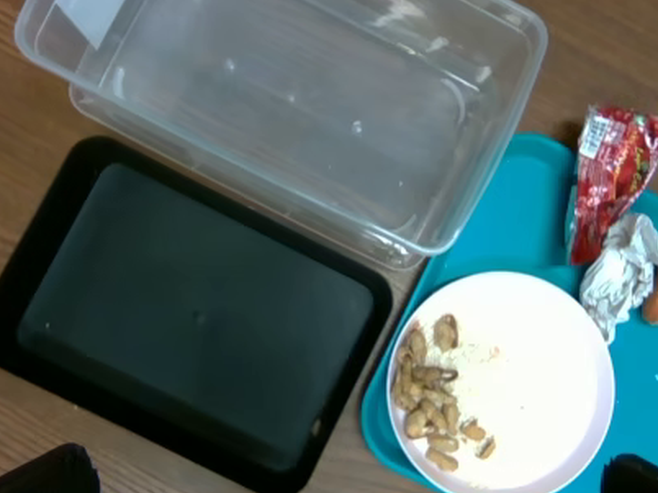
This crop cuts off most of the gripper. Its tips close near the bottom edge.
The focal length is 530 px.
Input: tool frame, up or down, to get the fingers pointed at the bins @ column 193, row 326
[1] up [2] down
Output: 2
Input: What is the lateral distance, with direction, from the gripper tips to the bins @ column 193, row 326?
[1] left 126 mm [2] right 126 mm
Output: 1
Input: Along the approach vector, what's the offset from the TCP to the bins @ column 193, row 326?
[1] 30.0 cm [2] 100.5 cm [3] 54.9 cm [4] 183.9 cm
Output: 1
